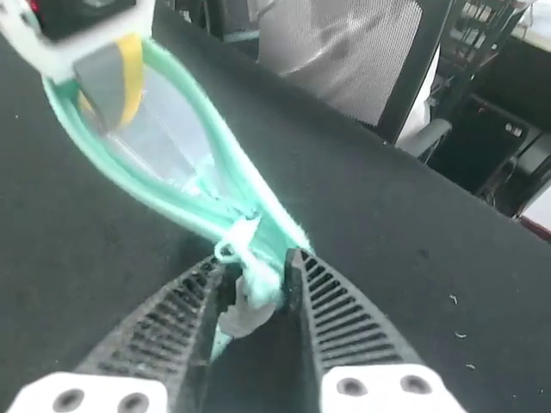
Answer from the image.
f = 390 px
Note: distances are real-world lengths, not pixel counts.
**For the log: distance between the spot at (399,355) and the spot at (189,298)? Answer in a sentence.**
That's roughly 5.6 cm.

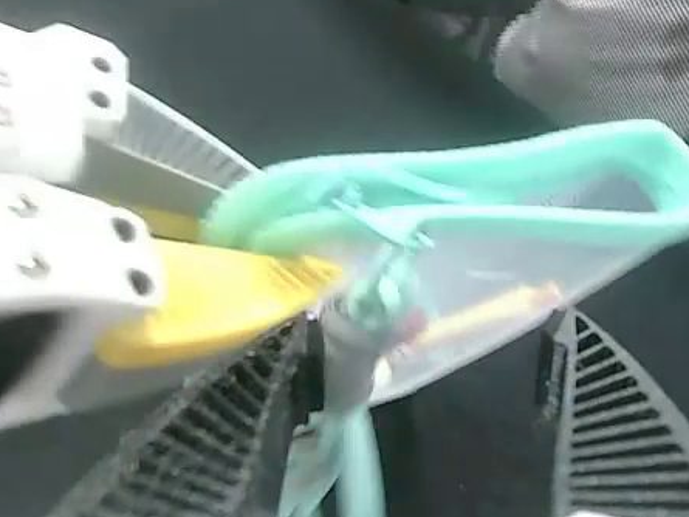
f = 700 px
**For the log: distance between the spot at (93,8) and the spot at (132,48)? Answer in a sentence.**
That's roughly 4.9 cm.

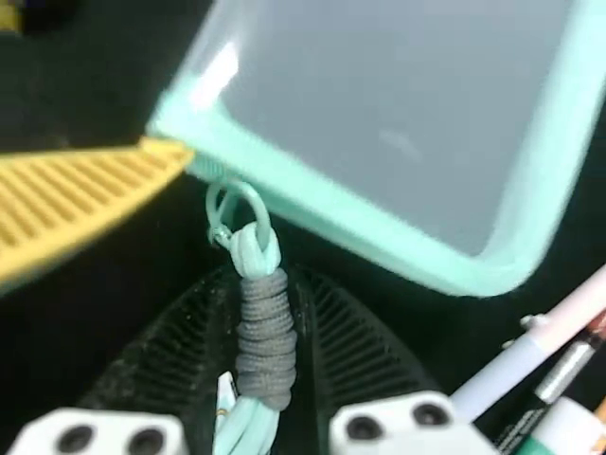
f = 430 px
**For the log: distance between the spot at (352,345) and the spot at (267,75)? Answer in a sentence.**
That's roughly 10.2 cm.

